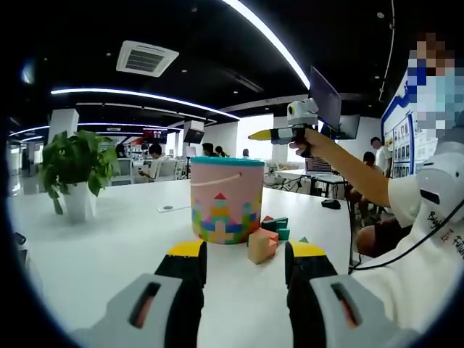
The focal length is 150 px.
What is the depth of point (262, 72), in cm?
285.0
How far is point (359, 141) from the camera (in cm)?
331.1
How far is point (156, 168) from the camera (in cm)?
223.9
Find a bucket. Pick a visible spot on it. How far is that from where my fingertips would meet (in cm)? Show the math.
Where the fingertips would meet: at (239, 235), depth ≈ 12.4 cm
Bucket: at (226, 185), depth ≈ 32.2 cm
Ahead = object depth − fingertip depth = 32.2 − 12.4 = 19.8 cm
Right of the fingertips ≈ -3.1 cm
Down from the fingertips ≈ -3.2 cm
Total distance = √(ahead² + right² + down²) = √(19.8² + (-3.1)² + (-3.2)²) = 20.3 cm
